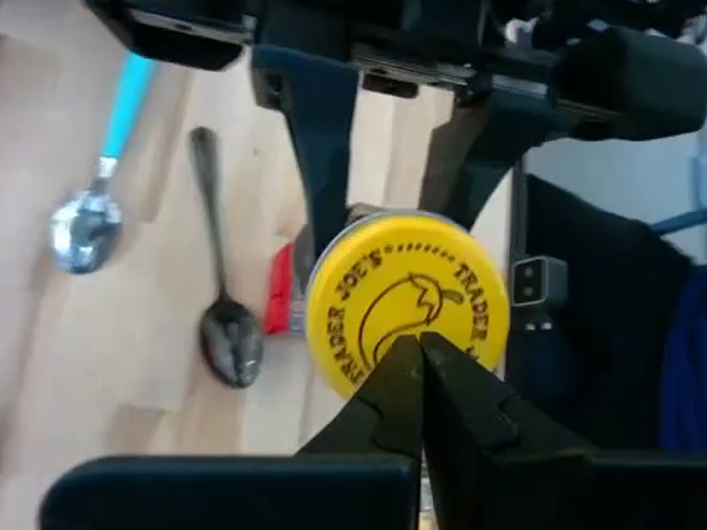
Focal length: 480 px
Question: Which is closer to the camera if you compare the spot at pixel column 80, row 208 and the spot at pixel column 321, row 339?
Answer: the spot at pixel column 321, row 339

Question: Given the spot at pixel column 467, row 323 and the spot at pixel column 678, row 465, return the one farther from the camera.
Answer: the spot at pixel column 467, row 323

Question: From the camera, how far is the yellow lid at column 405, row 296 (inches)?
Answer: roughly 4.2 inches

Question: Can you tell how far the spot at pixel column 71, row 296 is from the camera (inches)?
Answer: roughly 12.8 inches

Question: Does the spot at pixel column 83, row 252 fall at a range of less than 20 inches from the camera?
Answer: yes

